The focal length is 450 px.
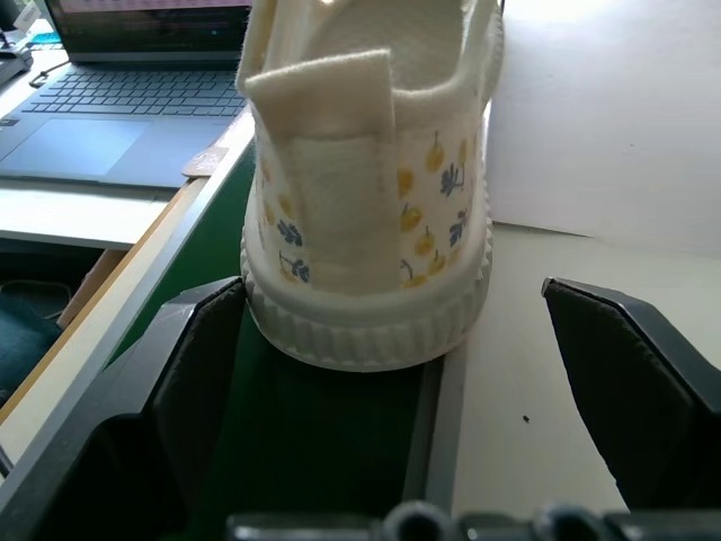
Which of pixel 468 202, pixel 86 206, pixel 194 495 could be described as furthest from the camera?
pixel 86 206

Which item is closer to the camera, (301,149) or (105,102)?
(301,149)

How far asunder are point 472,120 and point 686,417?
0.193 ft

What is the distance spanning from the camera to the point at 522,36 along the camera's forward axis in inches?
13.87

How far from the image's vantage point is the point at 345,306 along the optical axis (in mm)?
94

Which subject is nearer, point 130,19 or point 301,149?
point 301,149

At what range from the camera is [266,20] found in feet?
0.287

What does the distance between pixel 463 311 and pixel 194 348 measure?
63 mm

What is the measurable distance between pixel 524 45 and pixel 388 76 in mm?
338

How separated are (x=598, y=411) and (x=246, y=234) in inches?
3.36

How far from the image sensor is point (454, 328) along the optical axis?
106mm

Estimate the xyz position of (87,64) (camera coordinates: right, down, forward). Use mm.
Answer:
(-348, -264, 556)

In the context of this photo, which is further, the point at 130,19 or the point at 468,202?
the point at 130,19

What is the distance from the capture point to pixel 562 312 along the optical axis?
0.097m

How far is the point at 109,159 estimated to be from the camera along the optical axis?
41.2 centimetres

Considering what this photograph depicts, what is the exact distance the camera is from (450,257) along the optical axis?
97 mm

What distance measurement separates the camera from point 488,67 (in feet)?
0.270

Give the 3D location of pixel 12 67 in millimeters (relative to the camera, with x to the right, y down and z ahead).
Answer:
(-448, -264, 562)

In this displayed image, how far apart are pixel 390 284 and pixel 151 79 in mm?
535

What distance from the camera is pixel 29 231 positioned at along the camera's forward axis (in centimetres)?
37.3

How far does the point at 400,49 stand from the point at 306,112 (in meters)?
0.030

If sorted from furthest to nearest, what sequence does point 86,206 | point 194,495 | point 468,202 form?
point 86,206 → point 468,202 → point 194,495

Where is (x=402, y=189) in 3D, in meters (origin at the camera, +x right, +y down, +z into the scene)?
(0.008, -0.015, 0.080)
